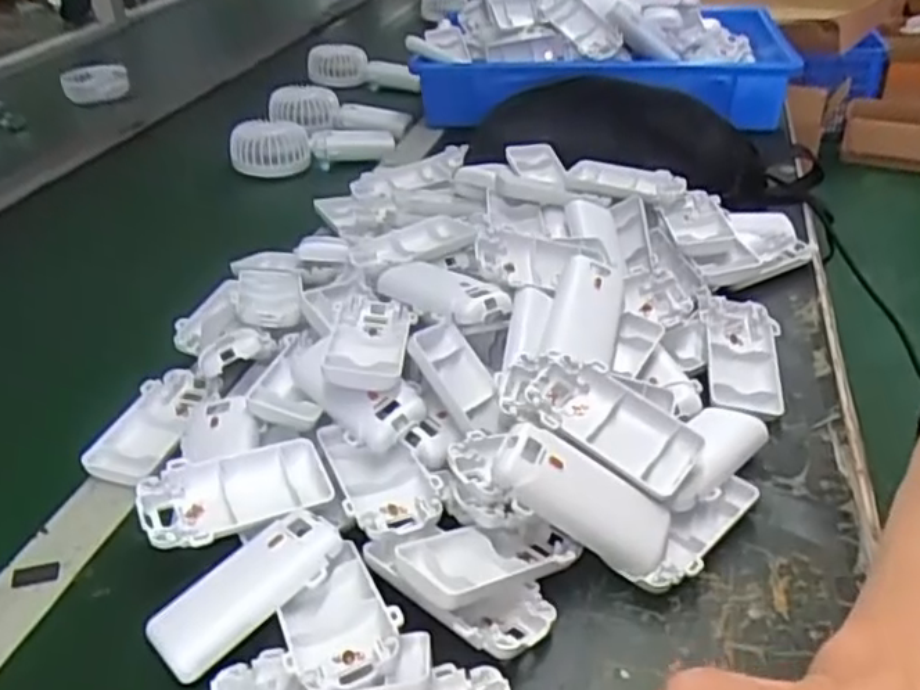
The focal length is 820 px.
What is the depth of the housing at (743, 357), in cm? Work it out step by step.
Edge pixels: (749, 300), (756, 415)
Actual span ≈ 7.4 cm
Apparent span = √((756 − 749)² + (415 − 300)²) = 115 px
Depth = focal length × actual span ÷ apparent span = 820 × 7.4 ÷ 115 = 52.8 cm
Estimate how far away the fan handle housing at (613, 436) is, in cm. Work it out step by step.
Edge pixels: (511, 366), (692, 470)
Actual span ≈ 11.2 cm
Apparent span = √((692 − 511)² + (470 − 366)²) = 209 px
Depth = focal length × actual span ÷ apparent span = 820 × 11.2 ÷ 209 = 43.9 cm
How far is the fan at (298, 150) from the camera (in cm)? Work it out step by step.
Edge pixels: (229, 148), (394, 148)
Actual span ≈ 19.0 cm
Apparent span = 394 − 229 = 165 px
Depth = focal length × actual span ÷ apparent span = 820 × 19.0 ÷ 165 = 94.4 cm
